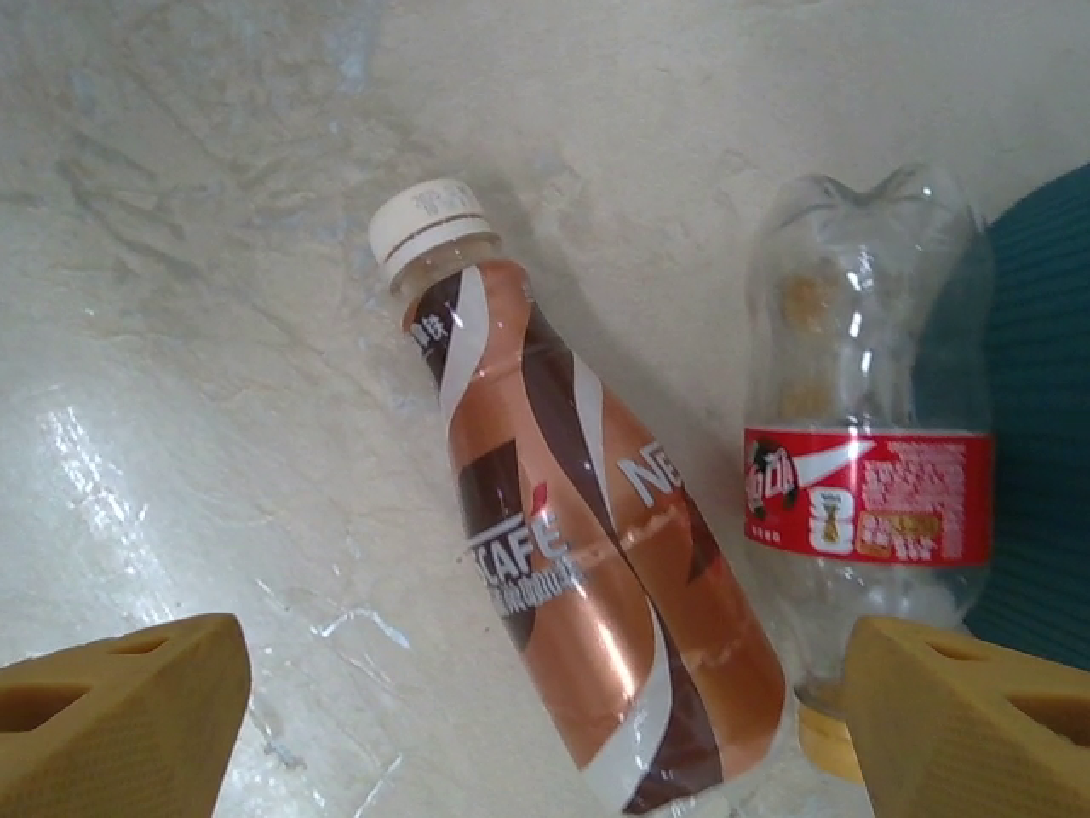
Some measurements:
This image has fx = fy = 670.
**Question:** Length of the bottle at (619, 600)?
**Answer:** 6.2 in.

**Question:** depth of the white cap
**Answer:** 6.7 in.

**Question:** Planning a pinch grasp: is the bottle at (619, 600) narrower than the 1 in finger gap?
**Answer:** Nope.

